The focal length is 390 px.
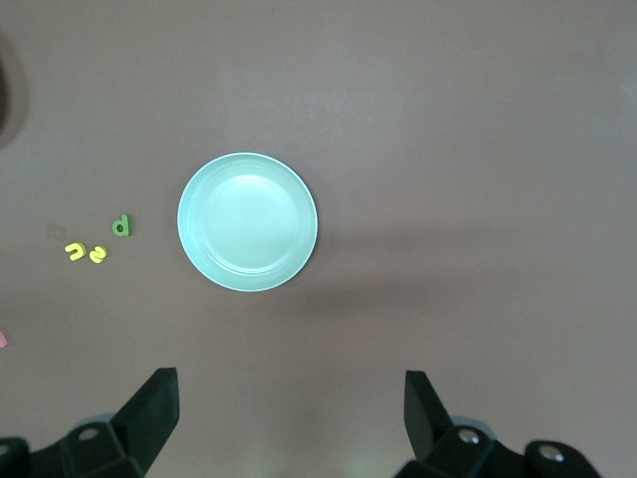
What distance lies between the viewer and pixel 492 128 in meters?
0.532

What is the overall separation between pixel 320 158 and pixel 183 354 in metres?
0.376

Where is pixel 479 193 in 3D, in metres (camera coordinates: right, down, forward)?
(0.226, -0.067, 0.549)

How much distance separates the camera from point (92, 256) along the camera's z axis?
0.583 m

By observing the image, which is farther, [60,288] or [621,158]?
[60,288]

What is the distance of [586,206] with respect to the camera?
21.53 inches

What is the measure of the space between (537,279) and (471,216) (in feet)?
0.461

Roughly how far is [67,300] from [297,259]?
37.7 cm

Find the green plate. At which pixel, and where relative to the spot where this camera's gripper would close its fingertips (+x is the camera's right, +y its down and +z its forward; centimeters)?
(246, 221), offset (-9.9, -8.8, 40.2)

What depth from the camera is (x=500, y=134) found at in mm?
533

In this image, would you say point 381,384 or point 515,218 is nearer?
point 515,218

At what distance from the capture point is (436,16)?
50.9cm

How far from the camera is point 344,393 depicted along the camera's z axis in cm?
61.4

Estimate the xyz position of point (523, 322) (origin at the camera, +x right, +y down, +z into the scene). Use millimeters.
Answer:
(307, 124, 581)

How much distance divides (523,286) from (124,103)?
63.9cm

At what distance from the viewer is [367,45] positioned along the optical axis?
51.9 centimetres

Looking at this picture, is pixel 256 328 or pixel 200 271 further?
pixel 256 328

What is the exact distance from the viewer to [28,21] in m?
0.530
